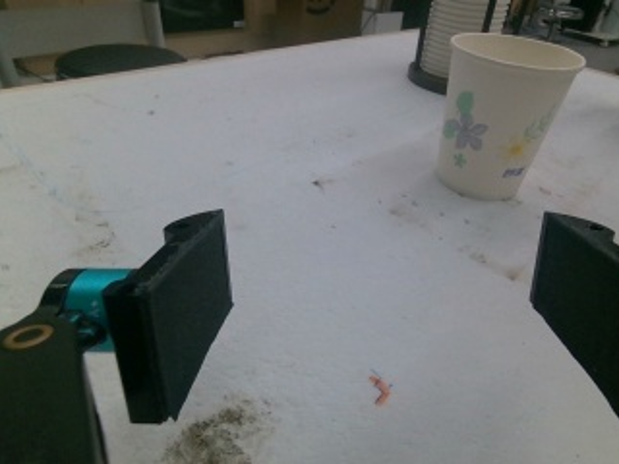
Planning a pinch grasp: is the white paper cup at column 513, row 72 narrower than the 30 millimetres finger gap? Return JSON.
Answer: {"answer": false}
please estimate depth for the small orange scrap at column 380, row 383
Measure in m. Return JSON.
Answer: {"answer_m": 0.145}
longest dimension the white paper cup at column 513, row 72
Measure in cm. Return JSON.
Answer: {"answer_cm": 9.9}
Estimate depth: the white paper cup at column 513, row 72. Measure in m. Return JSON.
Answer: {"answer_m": 0.202}
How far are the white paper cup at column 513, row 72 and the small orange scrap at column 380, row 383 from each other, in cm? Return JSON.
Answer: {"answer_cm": 15.8}
